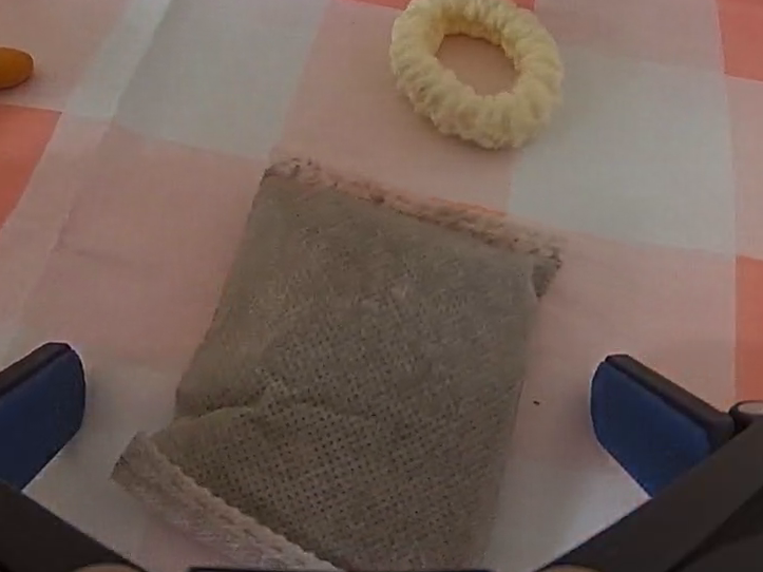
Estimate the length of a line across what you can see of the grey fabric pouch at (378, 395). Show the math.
Real size: about 6.2 cm
Edges: (201, 343), (511, 434)
Size in the image = sqrt((511 - 201)^2 + (434 - 343)^2) = 323 px
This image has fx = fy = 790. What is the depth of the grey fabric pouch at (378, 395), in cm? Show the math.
Depth = focal length * real size / size in the image = 790 * 6.2 / 323 = 15.2 cm
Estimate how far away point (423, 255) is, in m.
0.16
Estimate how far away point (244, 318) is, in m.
0.15
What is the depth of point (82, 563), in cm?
6.0
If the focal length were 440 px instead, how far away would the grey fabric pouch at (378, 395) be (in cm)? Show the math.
Depth = focal length * real size / size in the image = 440 * 6.2 / 323 = 8.4 cm
